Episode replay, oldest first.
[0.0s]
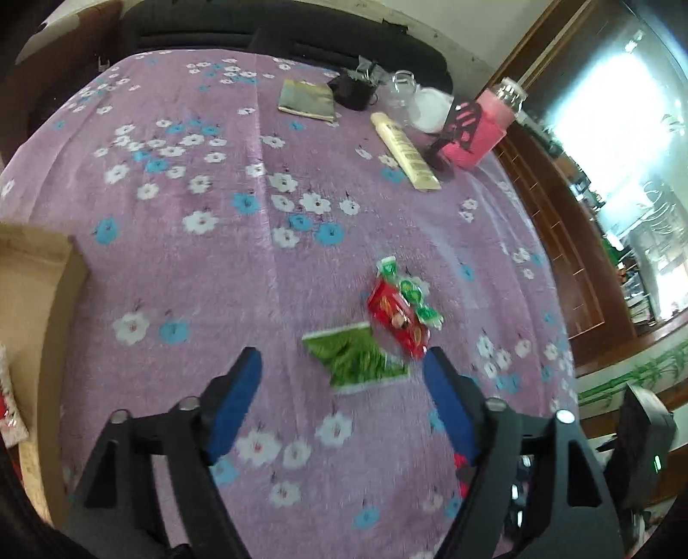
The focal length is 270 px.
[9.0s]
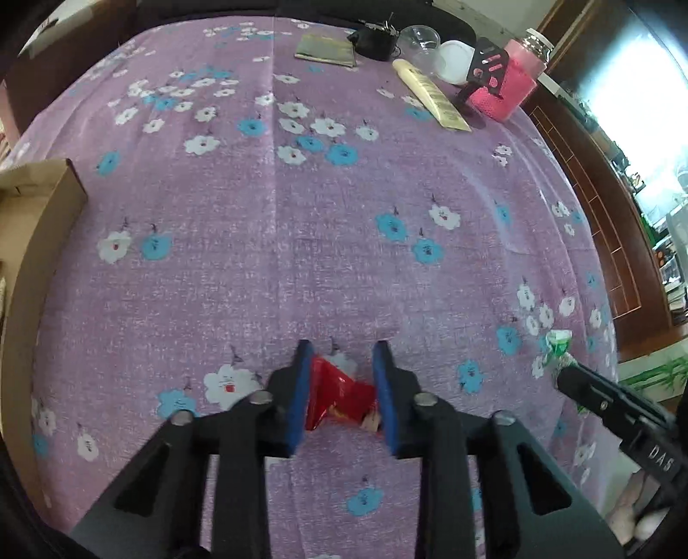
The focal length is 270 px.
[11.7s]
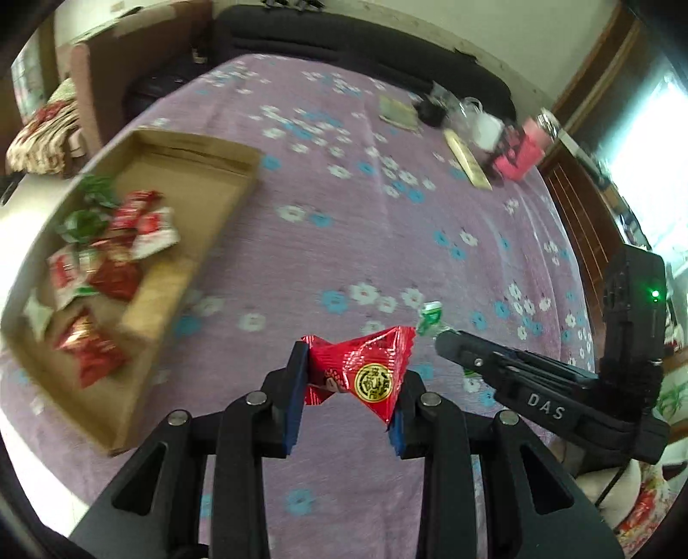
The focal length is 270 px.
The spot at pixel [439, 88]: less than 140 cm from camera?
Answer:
yes
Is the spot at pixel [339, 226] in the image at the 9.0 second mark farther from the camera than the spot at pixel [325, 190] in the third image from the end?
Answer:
no
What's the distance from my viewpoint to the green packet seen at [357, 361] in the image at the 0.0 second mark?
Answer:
around 17 cm
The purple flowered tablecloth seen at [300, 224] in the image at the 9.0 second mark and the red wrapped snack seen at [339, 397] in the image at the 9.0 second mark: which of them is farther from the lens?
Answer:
the purple flowered tablecloth
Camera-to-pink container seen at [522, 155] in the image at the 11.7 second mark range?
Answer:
around 38 cm
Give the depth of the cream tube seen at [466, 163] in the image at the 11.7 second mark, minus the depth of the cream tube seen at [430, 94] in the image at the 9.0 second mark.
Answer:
15 cm
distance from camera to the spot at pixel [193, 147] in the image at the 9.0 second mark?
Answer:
around 15 cm
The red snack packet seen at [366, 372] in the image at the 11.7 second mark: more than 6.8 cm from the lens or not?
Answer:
yes
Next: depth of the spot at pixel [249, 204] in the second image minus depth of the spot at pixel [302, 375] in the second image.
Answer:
around 6 cm
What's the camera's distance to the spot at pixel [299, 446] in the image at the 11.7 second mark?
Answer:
around 17 cm
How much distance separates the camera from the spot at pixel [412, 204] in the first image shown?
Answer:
around 28 cm
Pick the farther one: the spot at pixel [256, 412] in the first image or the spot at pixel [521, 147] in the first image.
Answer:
the spot at pixel [521, 147] in the first image
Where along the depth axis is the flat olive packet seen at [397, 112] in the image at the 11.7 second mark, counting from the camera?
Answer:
around 43 cm
